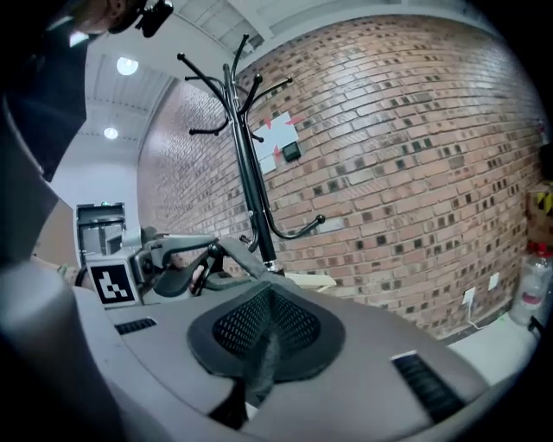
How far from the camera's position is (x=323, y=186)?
2.016 feet

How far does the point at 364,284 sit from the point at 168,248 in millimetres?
777

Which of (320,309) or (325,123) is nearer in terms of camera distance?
(320,309)

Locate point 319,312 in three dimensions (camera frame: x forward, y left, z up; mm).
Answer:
(62, -25, -53)

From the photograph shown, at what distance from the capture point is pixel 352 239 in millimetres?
570

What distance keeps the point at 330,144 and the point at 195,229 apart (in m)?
1.356

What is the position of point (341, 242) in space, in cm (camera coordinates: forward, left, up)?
(59.4, -32.6, -11.3)

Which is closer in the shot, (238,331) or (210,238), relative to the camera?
(238,331)

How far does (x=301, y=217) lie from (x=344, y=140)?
1.478 ft

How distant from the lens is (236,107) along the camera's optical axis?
0.290m

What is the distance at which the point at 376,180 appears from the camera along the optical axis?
1.619 feet

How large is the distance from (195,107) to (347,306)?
6.754ft

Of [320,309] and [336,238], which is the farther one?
[336,238]

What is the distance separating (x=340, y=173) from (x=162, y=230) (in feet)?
8.572

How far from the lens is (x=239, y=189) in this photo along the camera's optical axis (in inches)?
34.45

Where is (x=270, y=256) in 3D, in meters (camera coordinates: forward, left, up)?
(0.287, 0.012, -0.085)

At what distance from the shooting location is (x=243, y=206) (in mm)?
872

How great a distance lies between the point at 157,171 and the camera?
187.0 cm

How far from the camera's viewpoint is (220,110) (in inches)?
36.71

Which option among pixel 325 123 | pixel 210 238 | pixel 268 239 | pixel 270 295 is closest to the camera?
pixel 270 295

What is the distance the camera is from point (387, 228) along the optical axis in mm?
486

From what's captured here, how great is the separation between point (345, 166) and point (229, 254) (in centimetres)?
62.5

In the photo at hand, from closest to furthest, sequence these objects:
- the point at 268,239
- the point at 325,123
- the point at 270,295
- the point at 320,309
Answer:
the point at 320,309 < the point at 270,295 < the point at 268,239 < the point at 325,123
